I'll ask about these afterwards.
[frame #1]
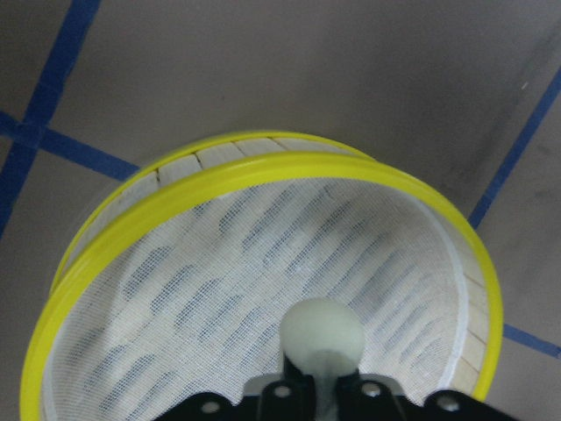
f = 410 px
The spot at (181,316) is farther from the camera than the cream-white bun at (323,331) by 2.4 inches.
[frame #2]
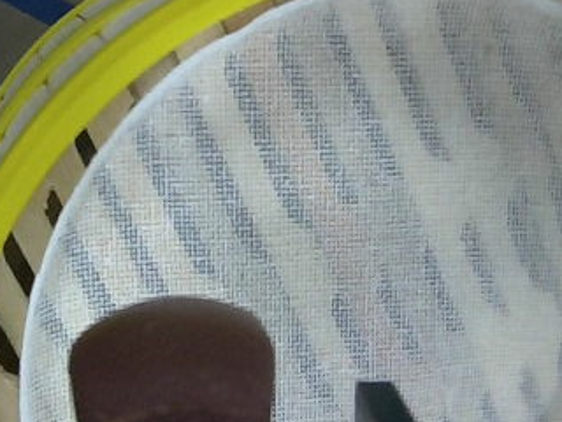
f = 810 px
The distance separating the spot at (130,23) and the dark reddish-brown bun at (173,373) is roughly 3.3 inches.
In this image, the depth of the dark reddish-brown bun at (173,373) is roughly 4.8 inches.
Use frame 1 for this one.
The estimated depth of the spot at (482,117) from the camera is 9.5 inches.
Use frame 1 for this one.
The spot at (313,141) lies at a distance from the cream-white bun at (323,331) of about 4.0 inches.
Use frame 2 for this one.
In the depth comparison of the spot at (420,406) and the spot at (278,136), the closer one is the spot at (278,136).
